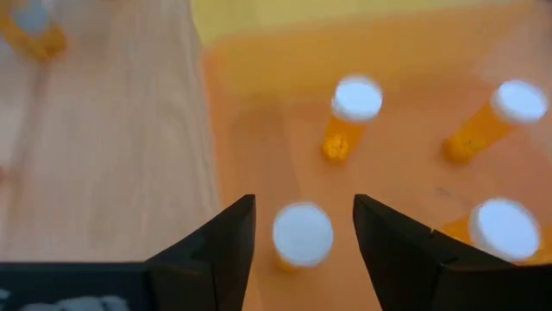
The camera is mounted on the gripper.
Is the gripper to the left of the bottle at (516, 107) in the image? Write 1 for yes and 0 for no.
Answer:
1
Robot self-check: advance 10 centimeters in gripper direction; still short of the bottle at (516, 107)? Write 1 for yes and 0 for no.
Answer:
0
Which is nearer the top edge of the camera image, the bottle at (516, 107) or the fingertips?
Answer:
the bottle at (516, 107)
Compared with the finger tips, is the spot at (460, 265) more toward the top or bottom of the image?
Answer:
bottom
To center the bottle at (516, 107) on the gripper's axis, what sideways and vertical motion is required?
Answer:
right by 12.4 centimeters; up by 2.7 centimeters
